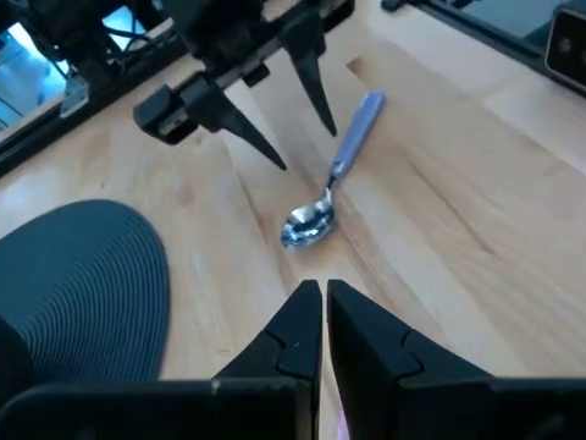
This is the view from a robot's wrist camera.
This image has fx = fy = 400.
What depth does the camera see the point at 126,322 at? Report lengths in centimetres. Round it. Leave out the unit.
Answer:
30
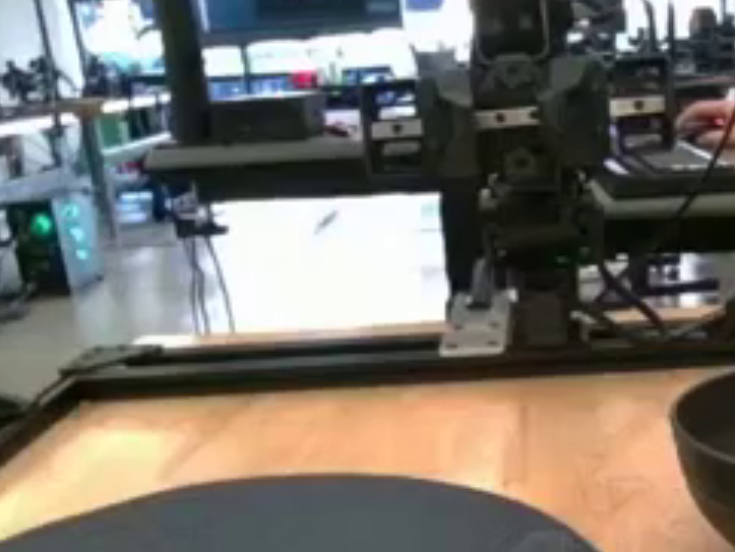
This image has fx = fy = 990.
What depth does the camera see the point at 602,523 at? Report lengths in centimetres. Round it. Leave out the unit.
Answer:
49
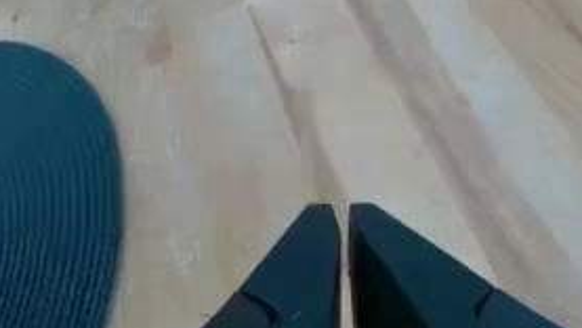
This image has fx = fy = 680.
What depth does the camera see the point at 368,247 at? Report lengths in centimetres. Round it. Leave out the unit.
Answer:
9
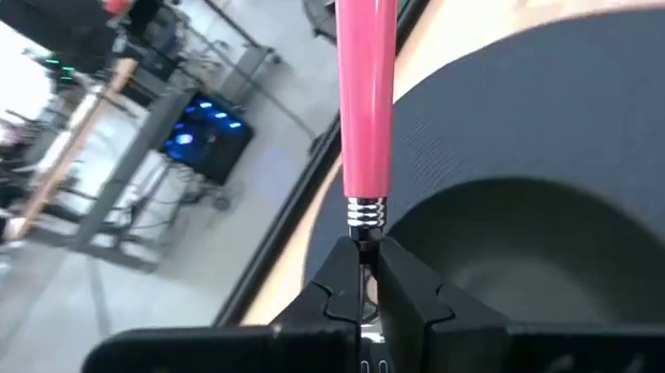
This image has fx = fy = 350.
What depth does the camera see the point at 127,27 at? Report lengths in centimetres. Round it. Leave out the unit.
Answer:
222
